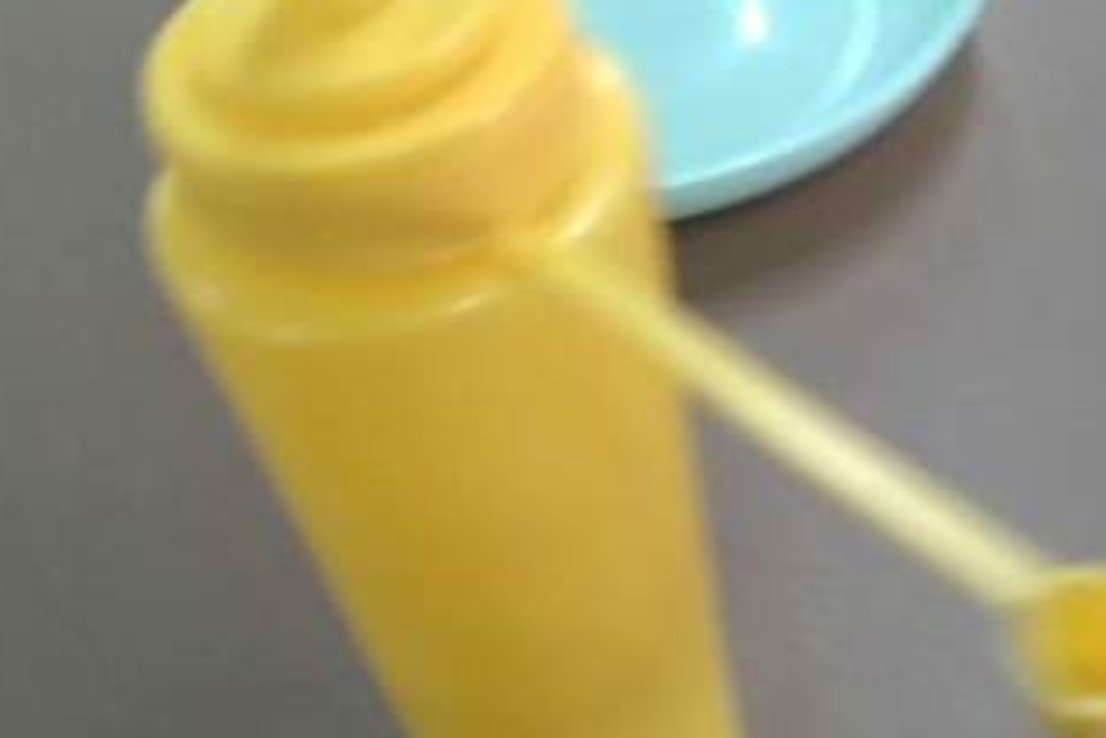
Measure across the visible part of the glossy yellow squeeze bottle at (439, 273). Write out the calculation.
True size ~ 4.4 cm
Endpoints: (224, 391), (645, 162)
Size in pixels = sqrt((645 - 224)**2 + (391 - 162)**2) = 479 px
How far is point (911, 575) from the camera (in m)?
0.245
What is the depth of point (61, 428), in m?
0.291
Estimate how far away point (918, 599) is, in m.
0.241
